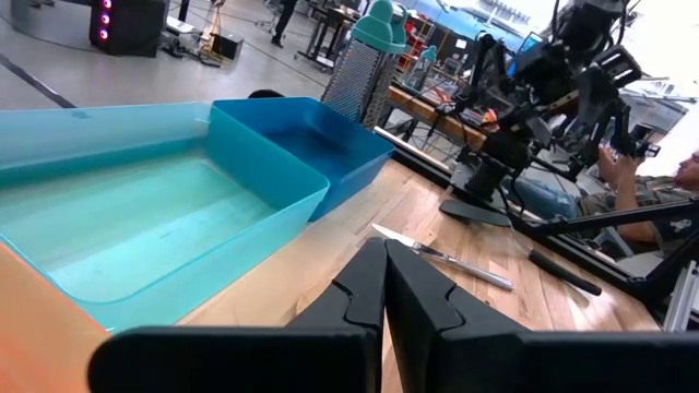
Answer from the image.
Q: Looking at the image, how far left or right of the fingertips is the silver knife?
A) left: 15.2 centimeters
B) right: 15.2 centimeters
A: B)
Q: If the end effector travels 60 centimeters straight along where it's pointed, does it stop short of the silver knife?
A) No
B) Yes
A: A)
